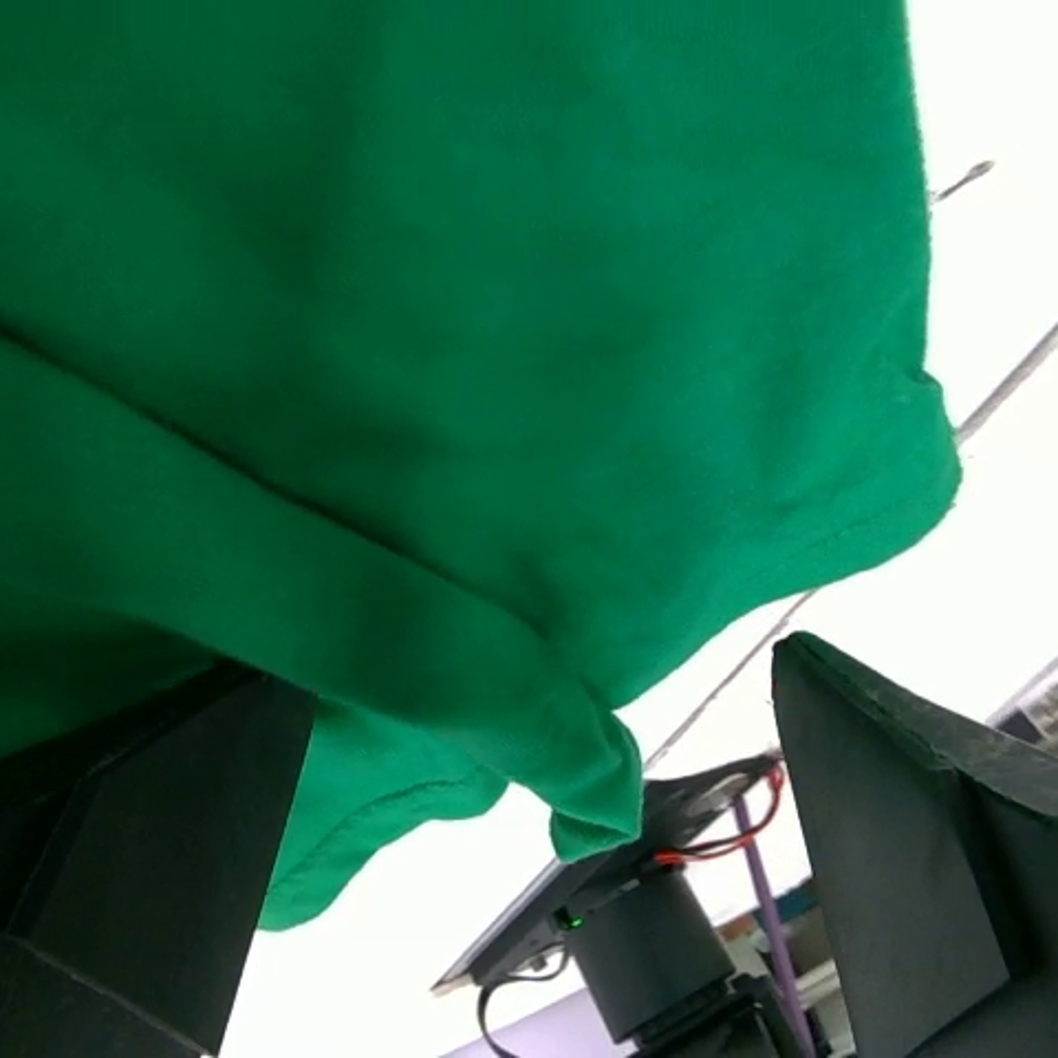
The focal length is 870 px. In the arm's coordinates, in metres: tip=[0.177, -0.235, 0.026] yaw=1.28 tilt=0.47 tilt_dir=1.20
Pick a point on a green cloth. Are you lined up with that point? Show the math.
Green cloth: at (419, 358)
Where the gripper would land: (532, 635)
Gap right in the picture ≈ -0.010 m
Gap up in the picture ≈ 0.062 m
Picture right, in the arm's axes = (cos(yaw), sin(yaw)) = (cos(1.28), sin(1.28)) = (0.287, 0.958)
Picture up, in the arm's axes = (-sin(yaw), cos(yaw)) = (-0.958, 0.287)
Move = gap right × picture right + gap up × picture up = -0.010 × (0.287, 0.958) + 0.062 × (-0.958, 0.287) = (-0.062, 0.008) m
Target = tip + move = (0.177, -0.235) + (-0.062, 0.008) = (0.115, -0.227) m
Distance to move = √((-0.062)² + 0.008²) = 0.063 m
Lined up (within 0.02 m)? 0.063 ≥ 0.02, so no
